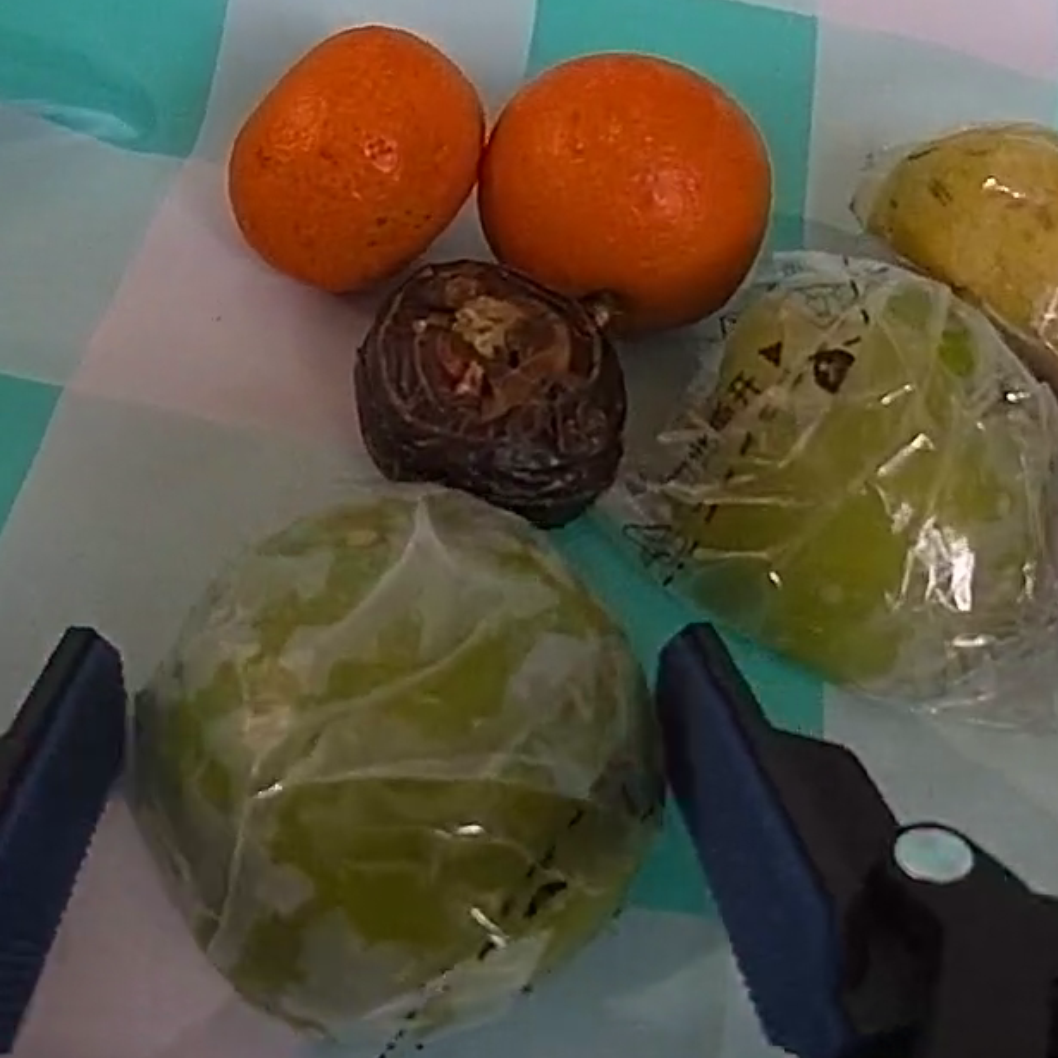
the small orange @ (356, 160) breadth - 4.0 centimeters.
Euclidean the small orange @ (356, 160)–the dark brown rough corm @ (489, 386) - 3.7 centimeters.
